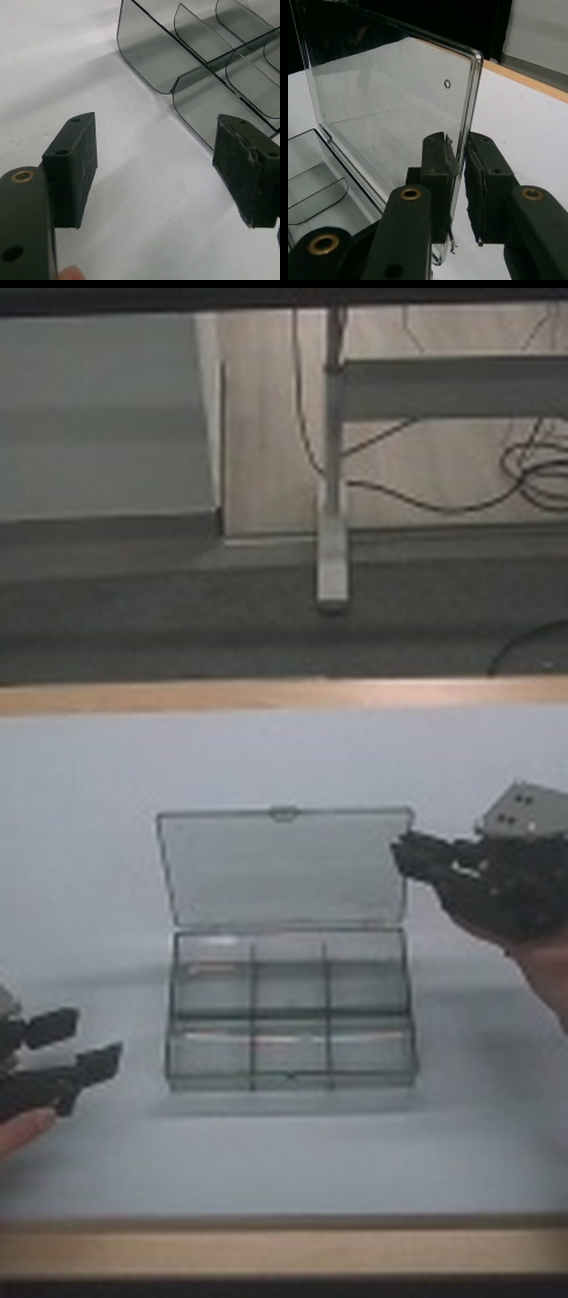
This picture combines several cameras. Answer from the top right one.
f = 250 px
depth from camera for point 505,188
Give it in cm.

7.6 centimetres

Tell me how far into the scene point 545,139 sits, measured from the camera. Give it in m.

0.294 metres

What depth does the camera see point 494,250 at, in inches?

7.8 inches

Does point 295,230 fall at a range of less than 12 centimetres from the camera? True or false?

false

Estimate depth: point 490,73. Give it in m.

0.422 metres

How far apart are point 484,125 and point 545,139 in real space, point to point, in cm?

7.3 centimetres

